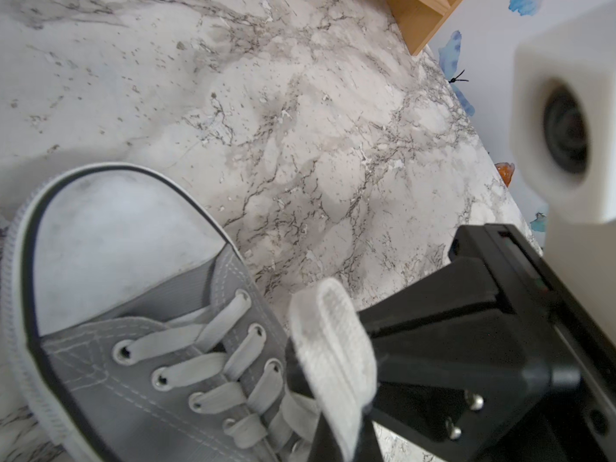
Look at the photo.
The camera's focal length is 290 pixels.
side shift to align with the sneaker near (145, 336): 7 cm left
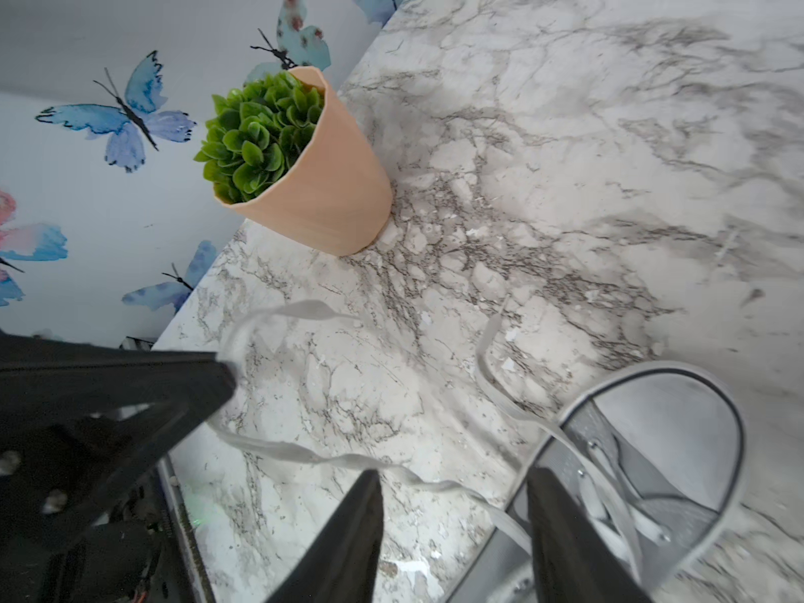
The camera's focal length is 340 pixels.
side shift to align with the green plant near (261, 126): 16 cm left
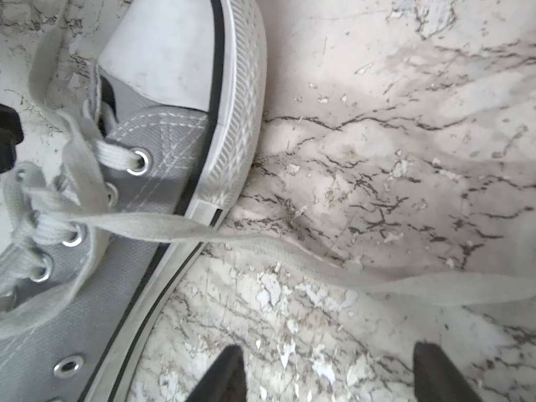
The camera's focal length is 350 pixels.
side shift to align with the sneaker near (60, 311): 9 cm left
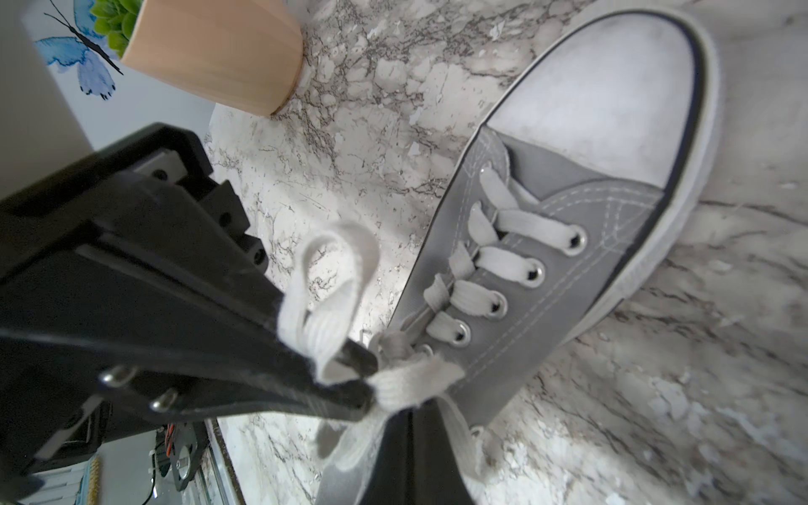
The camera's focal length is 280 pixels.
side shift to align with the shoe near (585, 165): 6 cm right
